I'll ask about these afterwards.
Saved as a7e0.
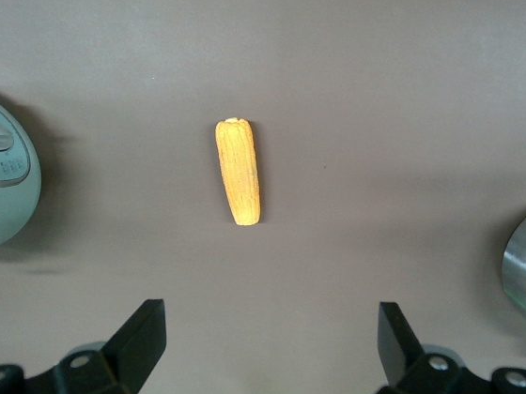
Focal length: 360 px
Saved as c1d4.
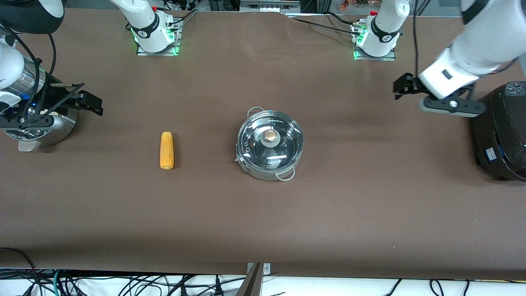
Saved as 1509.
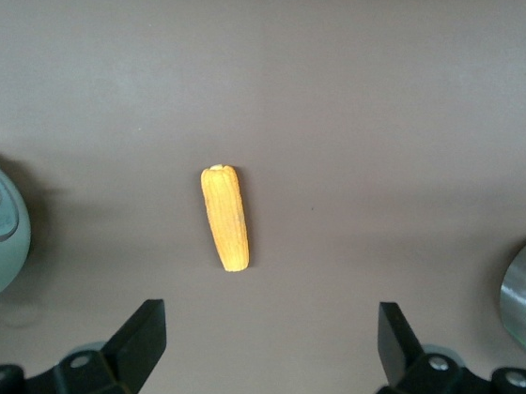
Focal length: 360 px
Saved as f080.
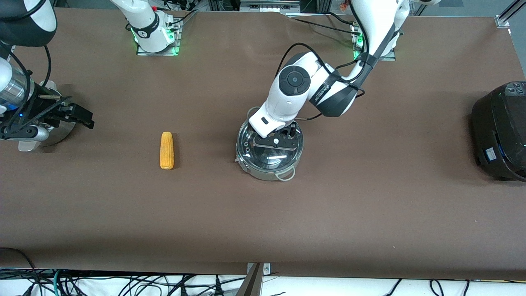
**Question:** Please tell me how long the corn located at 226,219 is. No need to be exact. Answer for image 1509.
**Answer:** Approximately 154 millimetres

